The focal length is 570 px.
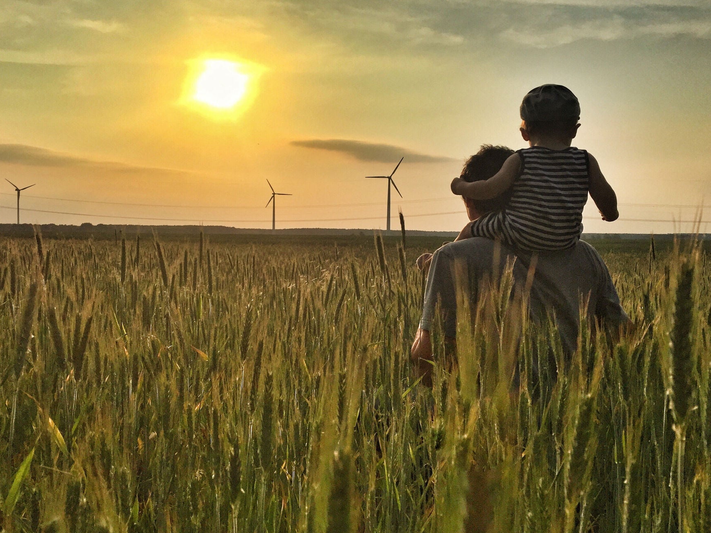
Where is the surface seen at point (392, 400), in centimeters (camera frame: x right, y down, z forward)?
(9, 31, 132)

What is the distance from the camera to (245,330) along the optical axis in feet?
5.66

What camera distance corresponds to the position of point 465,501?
417 millimetres

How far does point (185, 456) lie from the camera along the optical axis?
4.34 ft

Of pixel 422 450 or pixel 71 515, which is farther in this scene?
pixel 422 450

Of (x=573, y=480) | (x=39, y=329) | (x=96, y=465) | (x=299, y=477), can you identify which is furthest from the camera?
(x=39, y=329)

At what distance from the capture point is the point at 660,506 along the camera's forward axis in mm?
1022

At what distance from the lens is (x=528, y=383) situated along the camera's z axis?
4.50 ft

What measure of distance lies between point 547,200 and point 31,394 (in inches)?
70.2

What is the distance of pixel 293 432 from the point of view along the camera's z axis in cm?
120

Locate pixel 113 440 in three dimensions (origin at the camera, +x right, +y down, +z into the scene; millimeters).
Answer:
(-485, 348, 1154)

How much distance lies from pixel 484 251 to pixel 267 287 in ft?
8.21

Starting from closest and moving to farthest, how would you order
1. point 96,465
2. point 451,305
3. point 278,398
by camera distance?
point 96,465 → point 278,398 → point 451,305

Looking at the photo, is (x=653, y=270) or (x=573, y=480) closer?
(x=573, y=480)

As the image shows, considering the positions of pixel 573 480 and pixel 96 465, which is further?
pixel 96 465

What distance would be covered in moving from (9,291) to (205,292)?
101 cm

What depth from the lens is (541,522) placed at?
763 mm

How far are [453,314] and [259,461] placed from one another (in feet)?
4.27

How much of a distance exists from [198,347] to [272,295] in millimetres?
1547

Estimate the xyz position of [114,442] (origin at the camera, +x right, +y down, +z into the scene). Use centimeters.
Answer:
(-49, 36, 117)

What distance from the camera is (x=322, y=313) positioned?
271 cm

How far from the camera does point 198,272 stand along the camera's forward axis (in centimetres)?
405

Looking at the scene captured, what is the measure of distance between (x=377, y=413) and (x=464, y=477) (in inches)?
58.5
